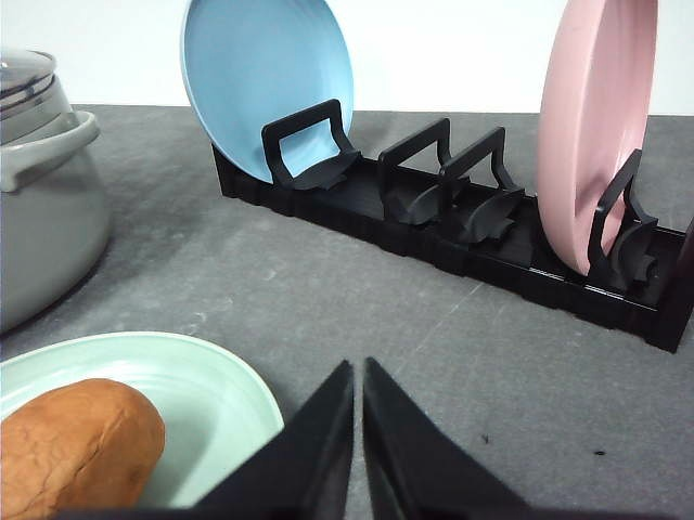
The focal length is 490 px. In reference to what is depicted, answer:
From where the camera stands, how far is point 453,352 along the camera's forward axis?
0.298 metres

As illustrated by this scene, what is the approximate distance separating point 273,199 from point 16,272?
21.4cm

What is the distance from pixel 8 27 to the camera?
767 mm

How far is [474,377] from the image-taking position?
28.1 cm

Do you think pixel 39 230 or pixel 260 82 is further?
pixel 260 82

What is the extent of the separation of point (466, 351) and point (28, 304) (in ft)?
0.903

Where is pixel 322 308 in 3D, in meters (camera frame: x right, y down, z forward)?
(-0.023, 0.034, 0.338)

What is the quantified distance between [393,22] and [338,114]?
0.233m

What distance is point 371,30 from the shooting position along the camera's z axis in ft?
2.170

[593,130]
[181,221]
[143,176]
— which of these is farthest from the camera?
[143,176]

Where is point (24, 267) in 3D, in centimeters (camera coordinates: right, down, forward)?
(-20.2, 0.5, 30.0)

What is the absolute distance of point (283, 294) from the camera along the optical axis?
35.3 centimetres

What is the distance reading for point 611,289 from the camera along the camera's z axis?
0.306 meters

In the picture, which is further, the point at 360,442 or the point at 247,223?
the point at 247,223

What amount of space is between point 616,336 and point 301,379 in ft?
0.640

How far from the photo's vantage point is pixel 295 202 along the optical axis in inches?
17.42

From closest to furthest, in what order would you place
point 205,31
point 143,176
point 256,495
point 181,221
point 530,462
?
point 256,495, point 530,462, point 205,31, point 181,221, point 143,176

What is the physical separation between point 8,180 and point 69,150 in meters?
0.037

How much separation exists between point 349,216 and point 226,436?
0.213 metres

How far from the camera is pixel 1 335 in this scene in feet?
1.067

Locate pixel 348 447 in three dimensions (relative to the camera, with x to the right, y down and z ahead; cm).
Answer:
(-0.2, 3.9, 10.3)

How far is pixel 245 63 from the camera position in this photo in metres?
0.454

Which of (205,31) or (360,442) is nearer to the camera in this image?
(360,442)
